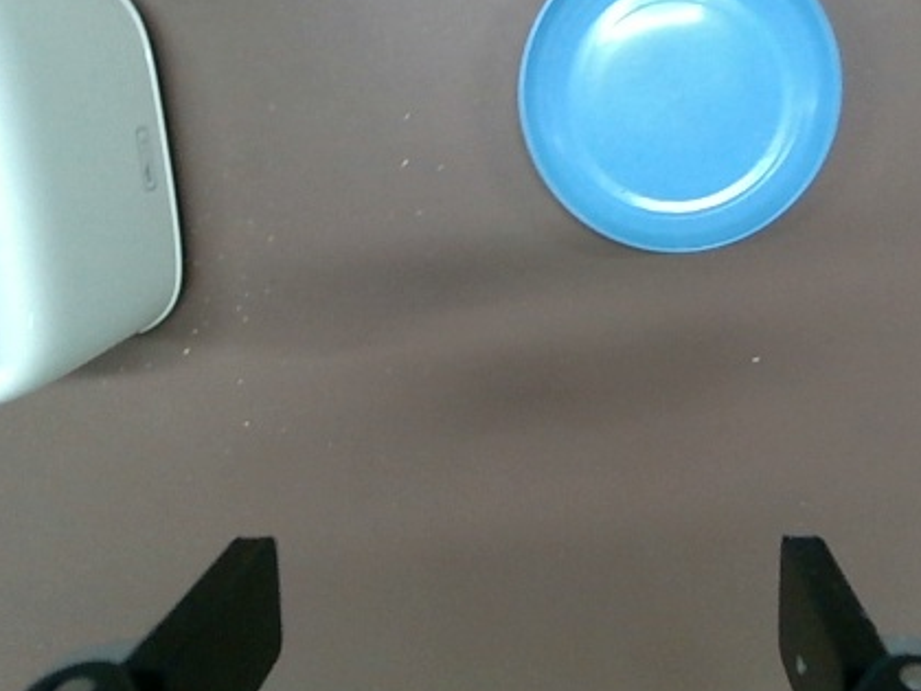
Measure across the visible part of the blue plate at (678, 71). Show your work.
Physical size ≈ 19.9 cm
Edges: (520, 89), (840, 89)
Size in the image = 840 − 520 = 320 px
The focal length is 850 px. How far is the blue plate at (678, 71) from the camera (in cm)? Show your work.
Distance from the camera = focal length × physical size ÷ size in the image = 850 × 19.9 ÷ 320 = 52.9 cm
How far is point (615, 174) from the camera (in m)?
0.548
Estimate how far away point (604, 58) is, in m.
0.534
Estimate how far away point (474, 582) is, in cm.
61.2
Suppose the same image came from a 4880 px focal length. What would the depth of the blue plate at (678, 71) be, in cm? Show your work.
Distance from the camera = focal length × physical size ÷ size in the image = 4880 × 19.9 ÷ 320 = 303.5 cm
